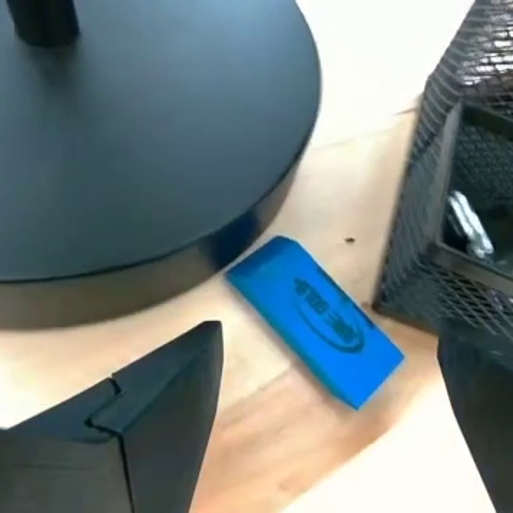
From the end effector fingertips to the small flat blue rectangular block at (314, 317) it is 1.2 cm.
